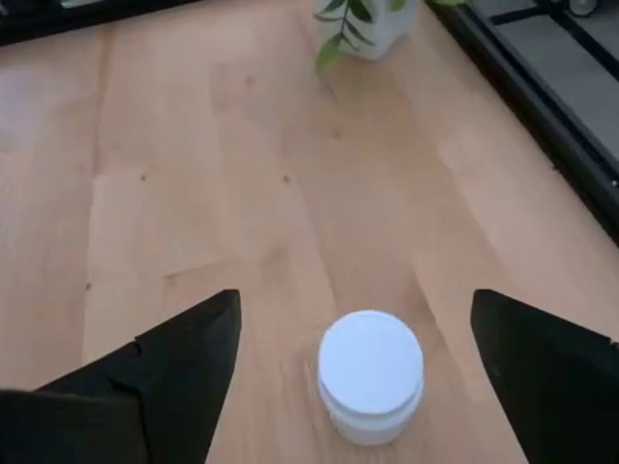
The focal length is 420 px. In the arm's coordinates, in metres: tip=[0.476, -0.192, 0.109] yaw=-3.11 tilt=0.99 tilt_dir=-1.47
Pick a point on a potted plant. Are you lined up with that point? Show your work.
Potted plant: pixel (365, 25)
Spot straight below the gripper: (356, 355)
Offset right in the picture ≈ 0.019 m
Offset up in the picture ≈ 0.244 m
Picture right, in the arm's axes = (cos(yaw), sin(yaw)) = (cos(-3.11), sin(-3.11)) = (-1.000, -0.032)
Picture up, in the arm's axes = (-sin(yaw), cos(yaw)) = (0.032, -1.000)
Move = offset right * picture right + offset up * picture up = 0.019 * (-1.000, -0.032) + 0.244 * (0.032, -1.000) = (-0.011, -0.245) m
Goal = tip + move = (0.476, -0.192) + (-0.011, -0.245) = (0.465, -0.437) m
Distance to move = sqrt((-0.011)^2 + (-0.245)^2) = 0.245 m
Lined up (within 0.02 m)? 0.245 >= 0.02, so no
